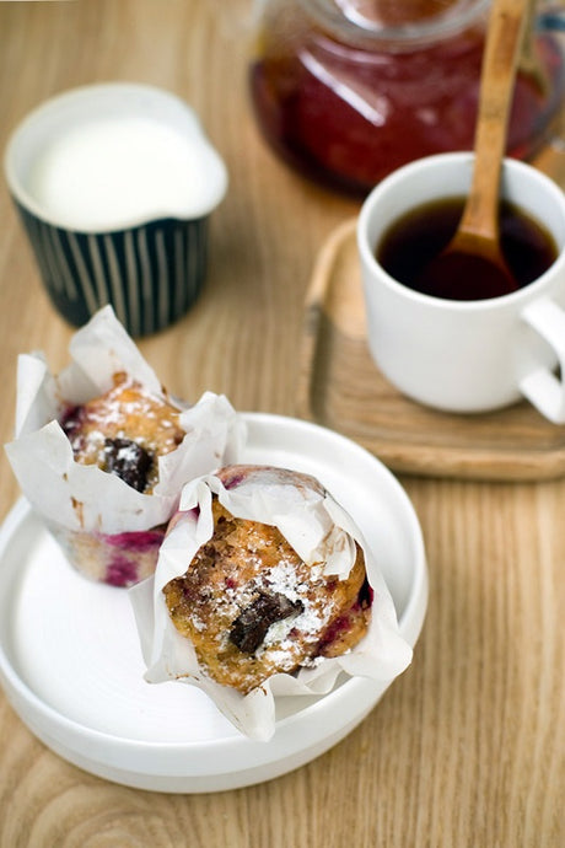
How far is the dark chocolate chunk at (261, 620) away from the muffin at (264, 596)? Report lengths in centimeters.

0.8 cm

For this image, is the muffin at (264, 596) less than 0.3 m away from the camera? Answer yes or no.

no

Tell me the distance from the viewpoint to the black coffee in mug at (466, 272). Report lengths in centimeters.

69.3 cm

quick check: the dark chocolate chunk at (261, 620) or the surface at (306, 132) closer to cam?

the dark chocolate chunk at (261, 620)

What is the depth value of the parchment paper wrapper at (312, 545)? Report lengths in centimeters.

55.0 cm

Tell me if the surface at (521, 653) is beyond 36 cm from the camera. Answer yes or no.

yes

